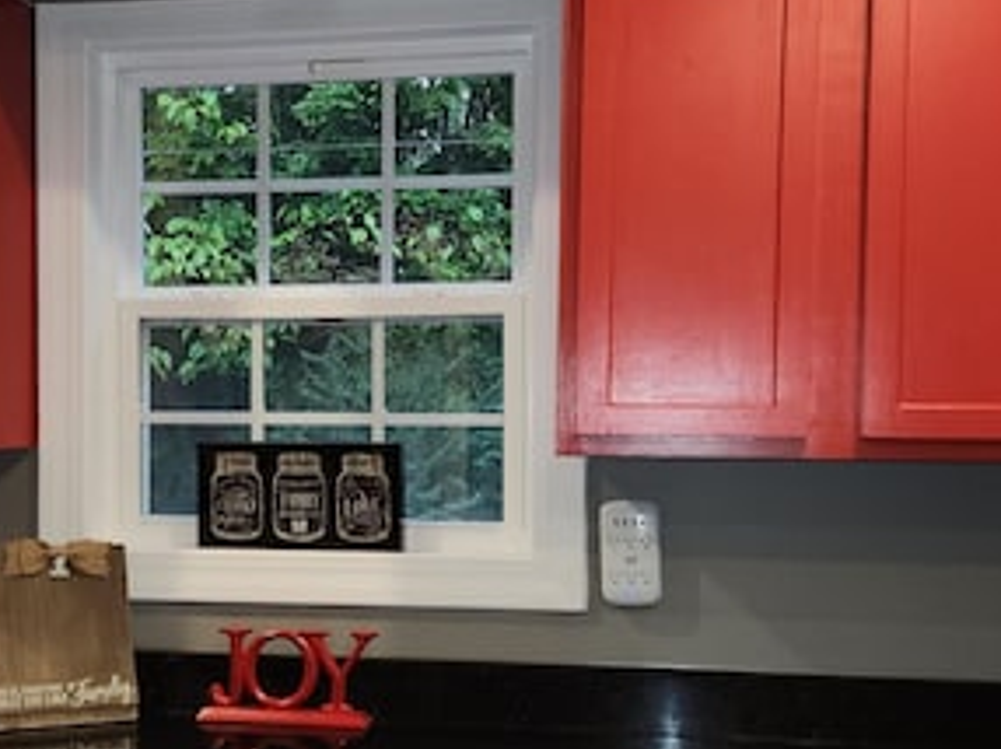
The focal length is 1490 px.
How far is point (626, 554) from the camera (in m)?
2.41
